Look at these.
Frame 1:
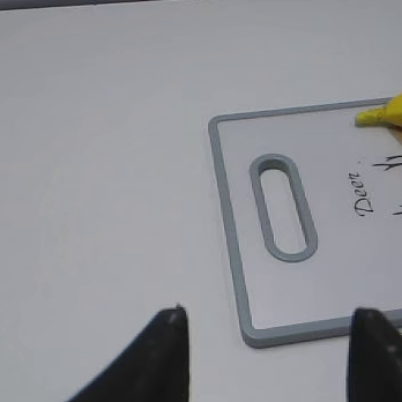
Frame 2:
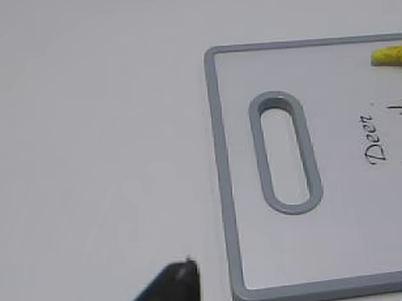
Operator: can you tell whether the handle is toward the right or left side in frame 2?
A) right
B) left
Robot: A
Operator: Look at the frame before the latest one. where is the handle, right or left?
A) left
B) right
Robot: B
